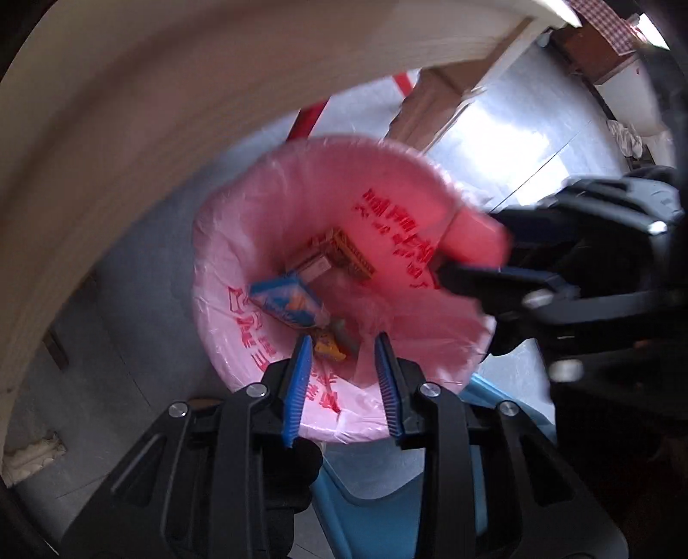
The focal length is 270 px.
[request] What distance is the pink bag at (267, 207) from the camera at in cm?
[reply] Around 22.7 cm.
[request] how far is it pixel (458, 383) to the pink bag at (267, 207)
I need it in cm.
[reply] Around 22.8 cm.
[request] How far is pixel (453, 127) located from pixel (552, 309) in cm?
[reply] Around 67.3 cm.
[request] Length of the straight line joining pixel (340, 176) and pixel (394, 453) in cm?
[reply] Around 51.2 cm.
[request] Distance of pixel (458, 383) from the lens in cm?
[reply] Around 19.7 cm.
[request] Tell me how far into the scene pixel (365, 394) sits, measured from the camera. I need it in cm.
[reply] Around 23.6 cm.
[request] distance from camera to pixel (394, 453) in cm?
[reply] Around 44.9 cm.
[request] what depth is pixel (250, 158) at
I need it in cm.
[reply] Around 46.3 cm.
